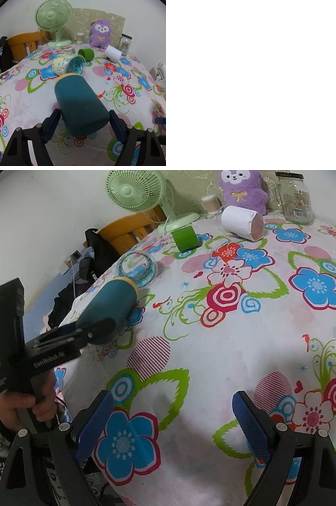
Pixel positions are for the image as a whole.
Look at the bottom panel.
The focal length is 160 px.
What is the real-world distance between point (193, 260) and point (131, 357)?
0.21 metres

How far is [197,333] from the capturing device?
0.584 feet

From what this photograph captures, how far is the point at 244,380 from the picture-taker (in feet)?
0.41

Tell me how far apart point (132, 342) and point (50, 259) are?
4.815 feet

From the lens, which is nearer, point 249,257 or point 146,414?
point 146,414

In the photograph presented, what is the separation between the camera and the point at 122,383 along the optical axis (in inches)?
7.40

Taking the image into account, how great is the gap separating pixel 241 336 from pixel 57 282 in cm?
152.7

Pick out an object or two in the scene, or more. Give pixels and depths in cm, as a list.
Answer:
- tablecloth (227, 352): 14.8 cm
- teal cup (110, 306): 22.0 cm

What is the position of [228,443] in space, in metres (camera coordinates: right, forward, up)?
(0.047, 0.102, -0.081)

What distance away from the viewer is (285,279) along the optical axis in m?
0.16

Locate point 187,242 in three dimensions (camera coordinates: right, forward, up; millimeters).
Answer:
(39, 298, 198)

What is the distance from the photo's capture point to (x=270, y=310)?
0.15 meters

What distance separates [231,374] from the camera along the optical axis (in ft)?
0.44

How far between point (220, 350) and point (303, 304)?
112 mm

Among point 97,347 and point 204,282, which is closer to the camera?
point 204,282

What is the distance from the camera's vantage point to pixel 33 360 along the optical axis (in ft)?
0.37

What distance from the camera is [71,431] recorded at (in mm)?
63

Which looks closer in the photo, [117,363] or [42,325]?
[117,363]
